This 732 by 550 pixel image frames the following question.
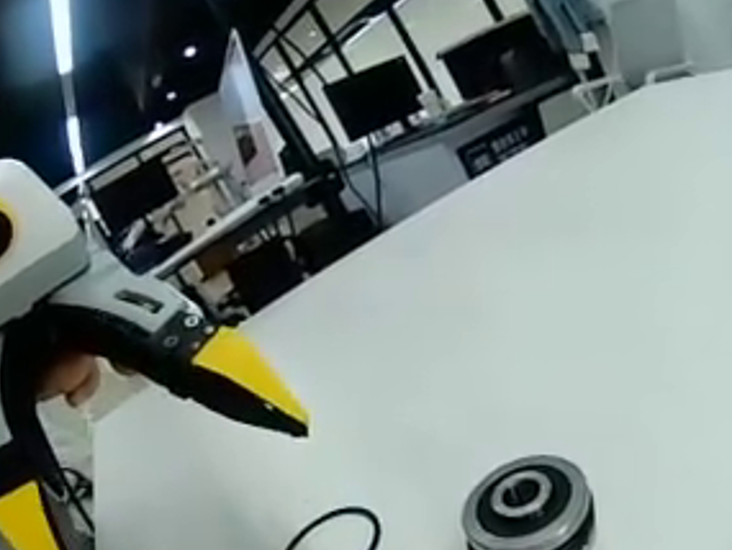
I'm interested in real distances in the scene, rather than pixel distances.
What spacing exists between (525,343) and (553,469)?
132 millimetres

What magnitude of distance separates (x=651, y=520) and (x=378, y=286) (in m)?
0.390

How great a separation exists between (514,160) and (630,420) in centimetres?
65.7

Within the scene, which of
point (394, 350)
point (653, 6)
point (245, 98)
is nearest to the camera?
point (394, 350)

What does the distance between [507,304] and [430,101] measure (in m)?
2.210

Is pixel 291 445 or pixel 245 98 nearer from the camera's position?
pixel 291 445

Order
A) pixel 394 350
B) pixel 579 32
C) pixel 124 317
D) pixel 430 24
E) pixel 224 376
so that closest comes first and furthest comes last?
pixel 224 376 → pixel 124 317 → pixel 394 350 → pixel 579 32 → pixel 430 24

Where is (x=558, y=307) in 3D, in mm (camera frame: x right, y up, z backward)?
(115, -15, -310)

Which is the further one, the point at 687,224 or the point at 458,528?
the point at 687,224

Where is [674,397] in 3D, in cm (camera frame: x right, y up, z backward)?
(12.5, -4.2, -18.9)

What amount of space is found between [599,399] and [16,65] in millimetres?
3968

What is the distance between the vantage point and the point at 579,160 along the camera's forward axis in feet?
2.080

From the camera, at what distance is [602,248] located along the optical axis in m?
0.358

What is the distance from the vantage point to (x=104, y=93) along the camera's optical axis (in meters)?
3.962

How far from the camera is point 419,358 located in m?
0.330

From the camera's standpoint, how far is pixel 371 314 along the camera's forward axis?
0.453 metres

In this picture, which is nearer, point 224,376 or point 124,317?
point 224,376

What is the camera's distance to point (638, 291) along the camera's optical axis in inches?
11.01

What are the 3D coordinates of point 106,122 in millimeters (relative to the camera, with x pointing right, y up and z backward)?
(-2236, 1461, -4350)

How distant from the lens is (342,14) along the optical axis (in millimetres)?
4151

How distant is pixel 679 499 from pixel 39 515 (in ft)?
0.693

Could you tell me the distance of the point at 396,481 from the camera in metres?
0.224

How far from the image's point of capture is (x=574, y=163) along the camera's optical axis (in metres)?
0.630
